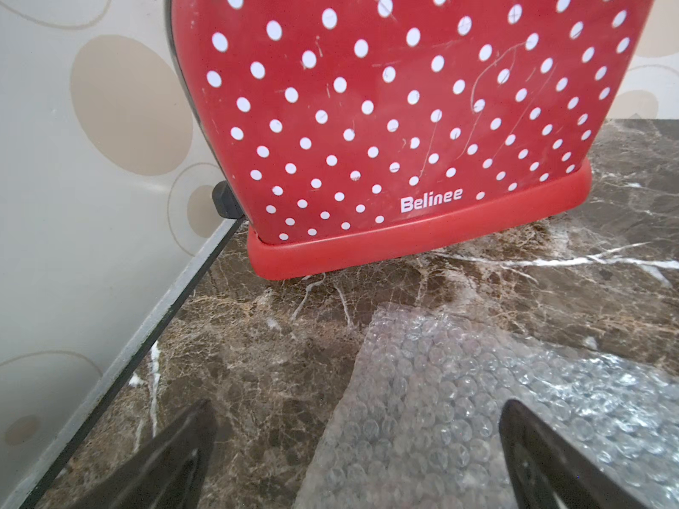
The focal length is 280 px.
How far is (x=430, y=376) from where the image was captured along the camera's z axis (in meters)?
0.165

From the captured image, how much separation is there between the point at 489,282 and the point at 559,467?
152 mm

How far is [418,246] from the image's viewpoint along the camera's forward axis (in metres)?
0.209

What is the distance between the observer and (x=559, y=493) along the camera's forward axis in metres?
0.066

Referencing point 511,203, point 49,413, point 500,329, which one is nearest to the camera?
point 500,329

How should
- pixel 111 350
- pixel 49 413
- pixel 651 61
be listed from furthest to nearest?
1. pixel 651 61
2. pixel 111 350
3. pixel 49 413

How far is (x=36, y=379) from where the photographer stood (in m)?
0.215

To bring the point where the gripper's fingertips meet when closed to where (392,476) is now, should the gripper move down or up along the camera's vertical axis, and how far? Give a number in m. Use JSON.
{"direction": "down", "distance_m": 0.054}

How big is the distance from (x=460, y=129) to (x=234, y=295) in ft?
0.661

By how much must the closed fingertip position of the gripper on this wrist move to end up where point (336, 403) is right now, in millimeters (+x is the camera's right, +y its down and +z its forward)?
(-7, 34, 77)

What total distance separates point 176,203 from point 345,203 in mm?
214

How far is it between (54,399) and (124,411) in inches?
3.03

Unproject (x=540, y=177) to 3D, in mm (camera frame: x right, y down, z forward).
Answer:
(141, -50, 191)

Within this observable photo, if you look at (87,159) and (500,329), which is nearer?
(500,329)

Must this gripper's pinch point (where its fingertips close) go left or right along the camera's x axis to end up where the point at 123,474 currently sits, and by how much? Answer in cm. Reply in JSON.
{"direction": "left", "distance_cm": 5.6}

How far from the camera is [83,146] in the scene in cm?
23.1

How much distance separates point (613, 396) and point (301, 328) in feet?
0.604

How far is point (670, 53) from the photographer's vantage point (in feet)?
0.912

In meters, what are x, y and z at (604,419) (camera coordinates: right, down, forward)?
(0.134, 0.078, 0.135)

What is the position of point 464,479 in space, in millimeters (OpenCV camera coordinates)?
(60, 102, 134)

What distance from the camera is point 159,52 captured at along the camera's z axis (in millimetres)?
276

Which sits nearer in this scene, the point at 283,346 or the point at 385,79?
the point at 385,79

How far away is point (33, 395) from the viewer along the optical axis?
21.4 centimetres

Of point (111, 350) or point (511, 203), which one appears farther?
point (111, 350)

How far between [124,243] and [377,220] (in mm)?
226

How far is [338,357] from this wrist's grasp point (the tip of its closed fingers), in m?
0.096

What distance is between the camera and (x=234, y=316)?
229 millimetres
